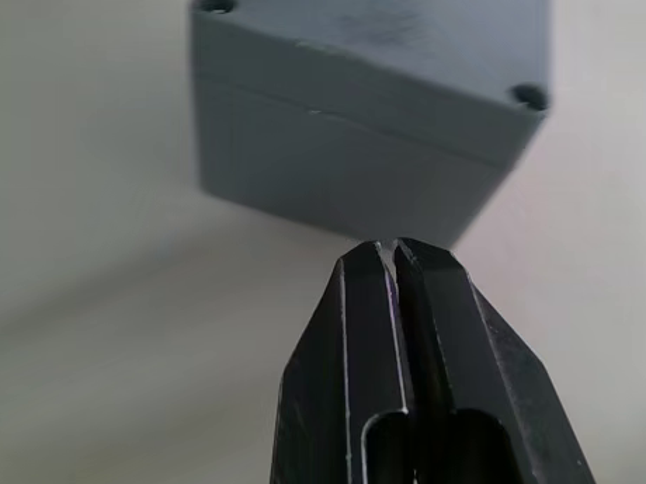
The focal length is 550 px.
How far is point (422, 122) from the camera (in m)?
0.109
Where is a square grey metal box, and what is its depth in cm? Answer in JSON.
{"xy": [371, 34], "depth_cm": 10.4}
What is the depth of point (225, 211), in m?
0.141
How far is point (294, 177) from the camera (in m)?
0.129
